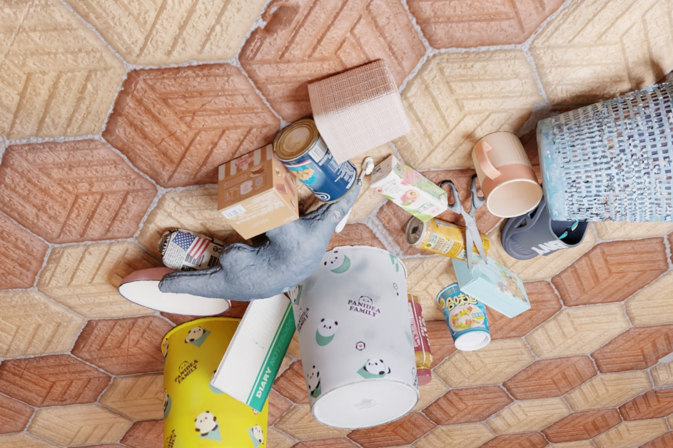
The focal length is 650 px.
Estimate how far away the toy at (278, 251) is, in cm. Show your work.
Endpoints: (158, 288), (360, 187)
Real size ≈ 35.6 cm
Apparent size = √((360 − 158)² + (288 − 187)²) = 226 px
Distance from the camera = focal length × real size / apparent size = 650 × 35.6 / 226 = 102.4 cm
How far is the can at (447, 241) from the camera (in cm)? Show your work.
Endpoints: (405, 227), (488, 251)
Real size ≈ 14.9 cm
Apparent size = √((488 − 405)² + (251 − 227)²) = 86 px
Distance from the camera = focal length × real size / apparent size = 650 × 14.9 / 86 = 112.6 cm
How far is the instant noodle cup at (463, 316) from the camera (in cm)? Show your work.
Endpoints: (453, 283), (479, 349)
Real size ≈ 14.0 cm
Apparent size = √((479 − 453)² + (349 − 283)²) = 71 px
Distance from the camera = focal length × real size / apparent size = 650 × 14.0 / 71 = 128.2 cm
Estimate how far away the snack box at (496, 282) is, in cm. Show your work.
Endpoints: (451, 260), (530, 304)
Real size ≈ 17.1 cm
Apparent size = √((530 − 451)² + (304 − 260)²) = 90 px
Distance from the camera = focal length × real size / apparent size = 650 × 17.1 / 90 = 123.5 cm
